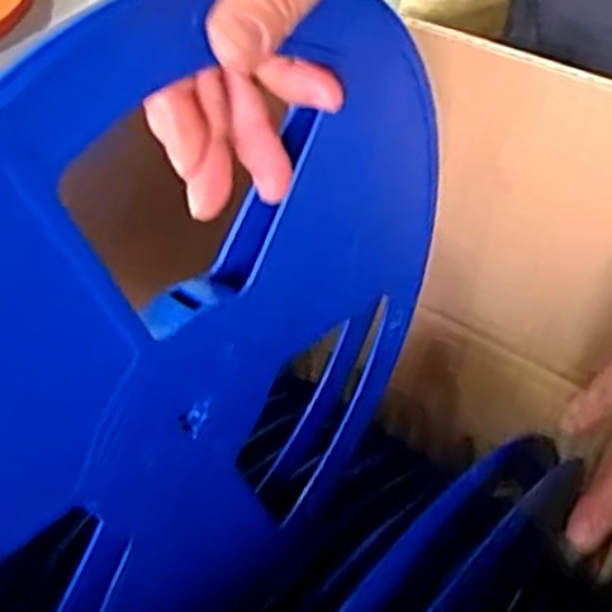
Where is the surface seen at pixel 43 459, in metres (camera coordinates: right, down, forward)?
(-0.082, 0.048, 0.285)

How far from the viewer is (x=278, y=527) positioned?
0.462 meters

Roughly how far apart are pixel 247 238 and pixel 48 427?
108 millimetres

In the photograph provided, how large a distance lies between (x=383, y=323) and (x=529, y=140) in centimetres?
12.3

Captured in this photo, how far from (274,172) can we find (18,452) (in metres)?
0.121

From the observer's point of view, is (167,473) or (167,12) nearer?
(167,12)

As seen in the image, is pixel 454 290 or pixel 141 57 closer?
pixel 141 57

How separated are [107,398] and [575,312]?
30.7 cm

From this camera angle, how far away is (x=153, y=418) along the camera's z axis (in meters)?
0.328

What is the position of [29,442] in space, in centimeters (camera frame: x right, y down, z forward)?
(-8.4, 4.2, 27.6)

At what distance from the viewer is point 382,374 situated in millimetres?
476

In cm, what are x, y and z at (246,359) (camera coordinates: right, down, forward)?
(-2.4, 2.1, 36.3)

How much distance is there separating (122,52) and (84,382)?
0.103m

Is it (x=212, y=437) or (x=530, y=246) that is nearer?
(x=212, y=437)

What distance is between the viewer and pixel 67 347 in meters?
0.271

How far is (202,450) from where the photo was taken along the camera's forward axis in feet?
1.198

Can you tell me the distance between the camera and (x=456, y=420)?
62.4cm

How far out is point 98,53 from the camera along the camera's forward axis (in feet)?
0.773

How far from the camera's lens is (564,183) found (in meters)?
0.486

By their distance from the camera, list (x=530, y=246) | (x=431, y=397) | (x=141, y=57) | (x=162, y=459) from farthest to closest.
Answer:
(x=431, y=397) → (x=530, y=246) → (x=162, y=459) → (x=141, y=57)

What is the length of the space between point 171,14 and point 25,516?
0.529ft

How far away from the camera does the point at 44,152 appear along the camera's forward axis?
0.757ft

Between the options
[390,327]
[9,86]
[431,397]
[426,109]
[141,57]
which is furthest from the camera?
[431,397]
